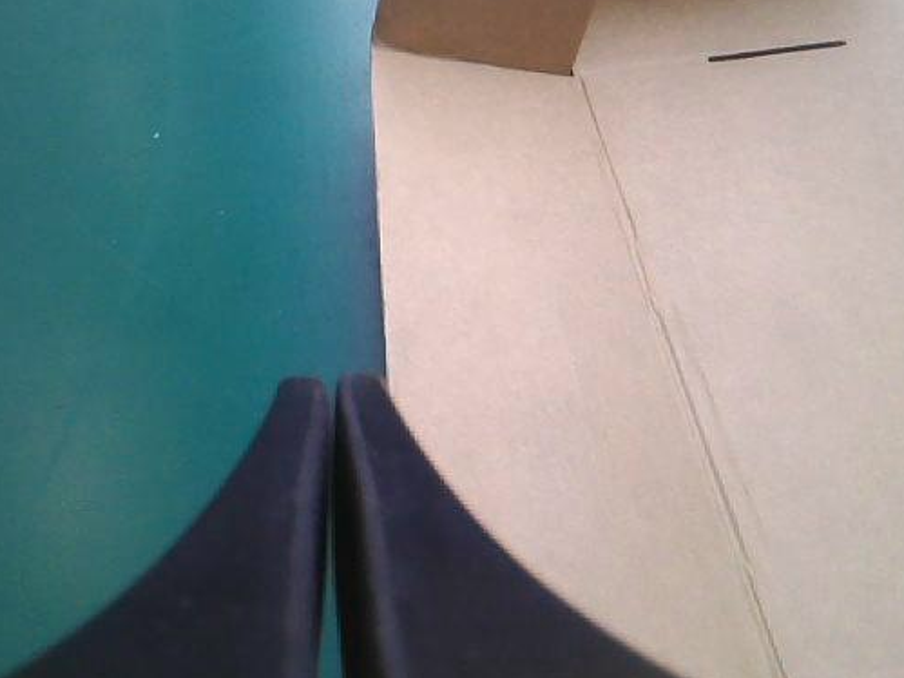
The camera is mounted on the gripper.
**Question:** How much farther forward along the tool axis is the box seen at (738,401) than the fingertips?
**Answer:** Along the gripper's pointing direction, the box seen at (738,401) lies ahead of the fingertips by 146 mm.

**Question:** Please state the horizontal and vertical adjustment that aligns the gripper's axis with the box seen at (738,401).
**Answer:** Aligning the claw with the box seen at (738,401) in the tool frame takes 130 mm to the right and 88 mm down.

